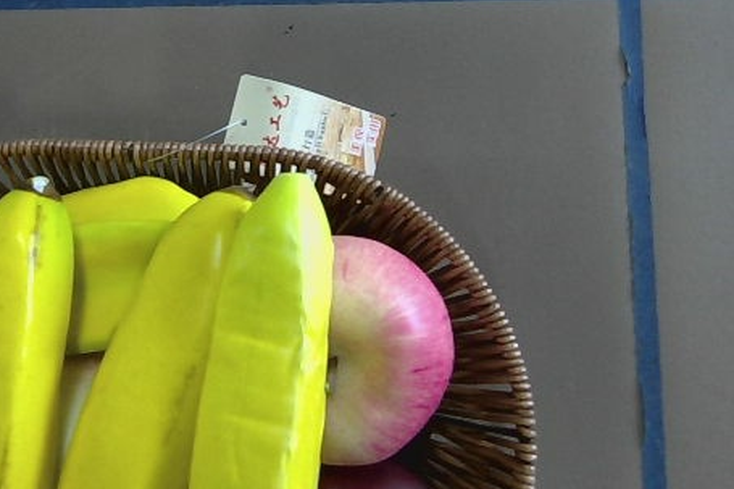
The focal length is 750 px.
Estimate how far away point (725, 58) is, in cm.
34.0
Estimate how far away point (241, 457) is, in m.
0.218
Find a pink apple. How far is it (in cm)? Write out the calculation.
Location: (389, 375)
Opposite edges: (384, 457), (397, 251)
Span in the image = sqrt((397 - 384)**2 + (457 - 251)**2) = 206 px
True span ~ 7.2 cm
Distance = focal length * true span / span in the image = 750 * 7.2 / 206 = 26.2 cm
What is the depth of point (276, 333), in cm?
22.7
